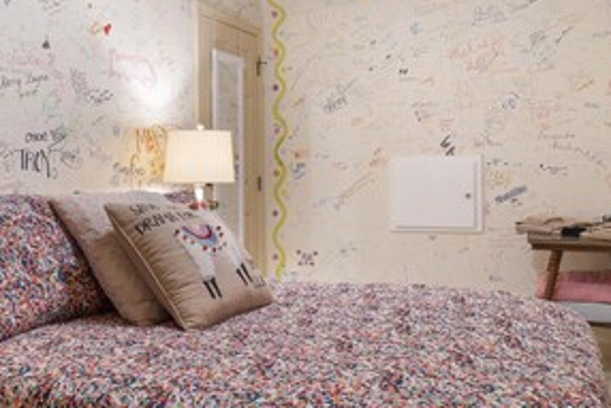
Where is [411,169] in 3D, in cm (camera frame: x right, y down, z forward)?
(65, -22, 419)

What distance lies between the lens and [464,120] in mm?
4081

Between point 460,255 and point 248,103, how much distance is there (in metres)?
1.64

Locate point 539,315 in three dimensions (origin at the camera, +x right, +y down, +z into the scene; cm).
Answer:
(70, 33, 206)

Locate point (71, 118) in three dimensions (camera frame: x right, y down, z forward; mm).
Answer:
(-997, -366, 2809)

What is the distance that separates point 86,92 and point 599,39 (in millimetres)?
2818

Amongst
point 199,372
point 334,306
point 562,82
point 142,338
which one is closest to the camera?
point 199,372

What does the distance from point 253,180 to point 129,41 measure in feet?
4.77

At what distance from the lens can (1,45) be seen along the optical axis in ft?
8.05

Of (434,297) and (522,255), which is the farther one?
(522,255)

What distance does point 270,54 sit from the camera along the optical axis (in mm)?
4484

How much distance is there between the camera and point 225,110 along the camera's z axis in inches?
160

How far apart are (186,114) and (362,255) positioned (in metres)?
1.48

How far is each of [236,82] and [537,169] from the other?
189 cm

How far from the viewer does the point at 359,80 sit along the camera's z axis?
14.1 feet

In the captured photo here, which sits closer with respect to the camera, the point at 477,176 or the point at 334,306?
the point at 334,306

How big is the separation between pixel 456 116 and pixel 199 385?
308 cm

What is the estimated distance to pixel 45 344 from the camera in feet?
5.52

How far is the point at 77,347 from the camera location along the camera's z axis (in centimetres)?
167

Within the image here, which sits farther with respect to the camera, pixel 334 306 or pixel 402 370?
pixel 334 306

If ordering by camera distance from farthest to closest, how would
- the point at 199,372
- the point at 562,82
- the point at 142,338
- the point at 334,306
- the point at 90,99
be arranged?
the point at 562,82, the point at 90,99, the point at 334,306, the point at 142,338, the point at 199,372

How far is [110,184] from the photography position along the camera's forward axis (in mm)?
3065

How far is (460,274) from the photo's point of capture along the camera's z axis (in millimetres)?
4131
